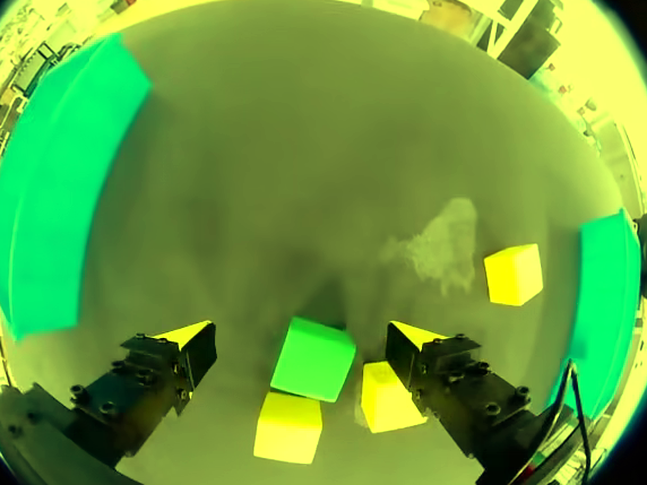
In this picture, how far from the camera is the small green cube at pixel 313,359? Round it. Approximately 0.08 m.
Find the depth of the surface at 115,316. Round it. It's about 0.11 m away.
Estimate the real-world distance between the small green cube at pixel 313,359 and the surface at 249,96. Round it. Close to 0.15 m.
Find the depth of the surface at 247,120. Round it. 0.13 m or so.
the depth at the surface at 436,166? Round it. Depth: 0.13 m.
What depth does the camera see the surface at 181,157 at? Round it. Close to 0.12 m.
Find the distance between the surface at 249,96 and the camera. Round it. It's 0.13 m away.
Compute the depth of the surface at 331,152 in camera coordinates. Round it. About 0.13 m.
